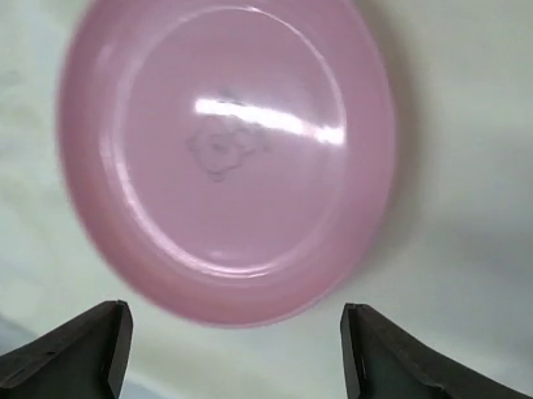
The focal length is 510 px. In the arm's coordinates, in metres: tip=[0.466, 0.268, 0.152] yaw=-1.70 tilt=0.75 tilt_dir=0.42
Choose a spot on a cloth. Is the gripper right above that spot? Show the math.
Cloth: at (519, 44)
Going straight down, the gripper lands at: (358, 229)
Error right in the image ≈ 0.065 m
Error up in the image ≈ 0.086 m
Image right, in the arm's axes = (cos(yaw), sin(yaw)) = (cos(-1.70), sin(-1.70)) = (-0.129, -0.992)
Image up, in the arm's axes = (-sin(yaw), cos(yaw)) = (0.992, -0.129)
Move = error right × image right + error up × image up = 0.065 × (-0.129, -0.992) + 0.086 × (0.992, -0.129) = (0.077, -0.076) m
New position = tip + move = (0.466, 0.268) + (0.077, -0.076) = (0.543, 0.192) m
Distance to move = √(0.077² + (-0.076)²) = 0.108 m
Lined up (within 0.02 m)? 0.108 ≥ 0.02, so no
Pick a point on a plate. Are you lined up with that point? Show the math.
Plate: at (226, 123)
Going straight down, the gripper lands at: (358, 229)
Error right in the image ≈ -0.076 m
Error up in the image ≈ 0.054 m
Image right, in the arm's axes = (cos(yaw), sin(yaw)) = (cos(-1.70), sin(-1.70)) = (-0.129, -0.992)
Image up, in the arm's axes = (-sin(yaw), cos(yaw)) = (0.992, -0.129)
Move = error right × image right + error up × image up = -0.076 × (-0.129, -0.992) + 0.054 × (0.992, -0.129) = (0.063, 0.068) m
New position = tip + move = (0.466, 0.268) + (0.063, 0.068) = (0.529, 0.336) m
Distance to move = √(0.063² + 0.068²) = 0.093 m
Lined up (within 0.02 m)? 0.093 ≥ 0.02, so no
